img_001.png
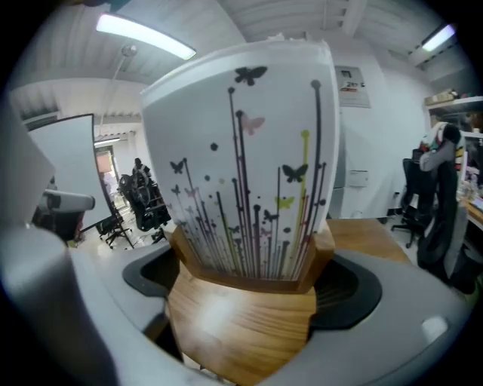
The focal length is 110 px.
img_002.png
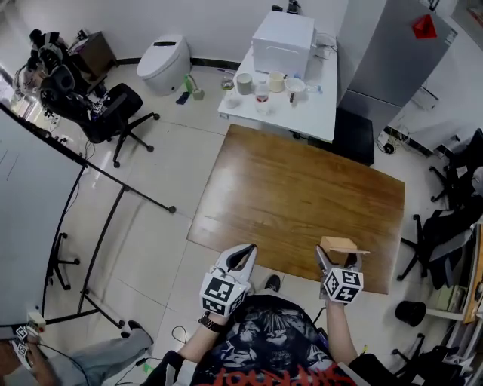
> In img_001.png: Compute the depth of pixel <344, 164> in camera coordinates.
The distance from the camera to pixel <344, 164> comes out to 34.2 inches.
